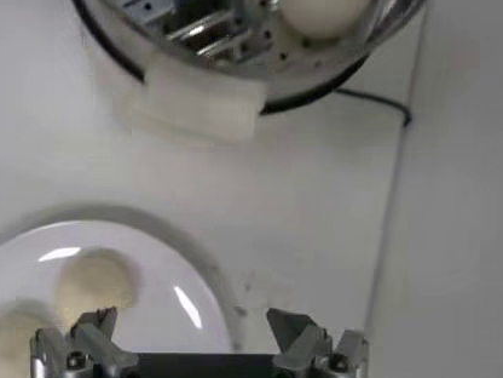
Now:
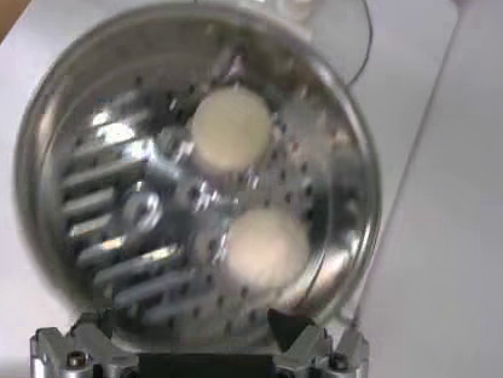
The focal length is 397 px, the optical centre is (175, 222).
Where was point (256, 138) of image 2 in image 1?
out of view
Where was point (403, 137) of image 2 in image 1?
out of view
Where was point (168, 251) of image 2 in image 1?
[218, 13]
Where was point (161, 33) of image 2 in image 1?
out of view
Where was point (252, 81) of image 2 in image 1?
out of view
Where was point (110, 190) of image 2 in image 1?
out of view
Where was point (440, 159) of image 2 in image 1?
out of view
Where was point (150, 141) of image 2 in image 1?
out of view
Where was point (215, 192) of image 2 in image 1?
out of view
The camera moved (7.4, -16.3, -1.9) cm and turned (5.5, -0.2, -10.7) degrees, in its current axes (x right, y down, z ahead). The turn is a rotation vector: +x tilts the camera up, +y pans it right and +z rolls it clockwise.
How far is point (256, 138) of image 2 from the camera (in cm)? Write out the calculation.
In image 1: out of view, so can't triangulate
Estimated depth ≈ 36.4 cm
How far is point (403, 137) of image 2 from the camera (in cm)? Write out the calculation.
In image 1: out of view, so can't triangulate
Estimated depth ≈ 59.2 cm
